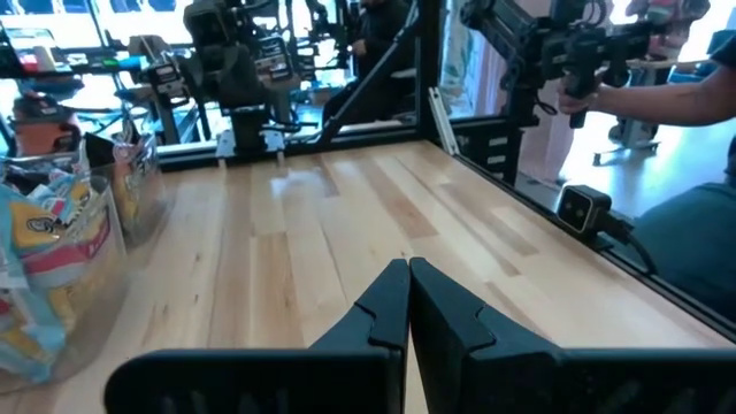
Quick check: how far is pixel (591, 311) from pixel (220, 45), in centimetres? Number only.
54.5
What's the length of the vector from pixel (181, 269) to pixel (275, 253), in centimetres? Number only.
10.2
Next, the distance between pixel (641, 315) and pixel (222, 37). (Unit: centimetres) Number only.
58.0
Need depth of pixel (641, 315) from the camera. (Unit: centimetres) Number only.
31.3
Along the viewing direction, how far away is pixel (220, 45), in centimetres? Number only.
51.2
Is pixel (275, 253) or is pixel (222, 37) the farther one from the camera?
pixel (222, 37)
Find the distance between pixel (349, 253) and the camera. (Unit: centimetres) Number only.
42.2
How far off is pixel (181, 269) from whoever took this picture, in centimetres? Number only.
40.5
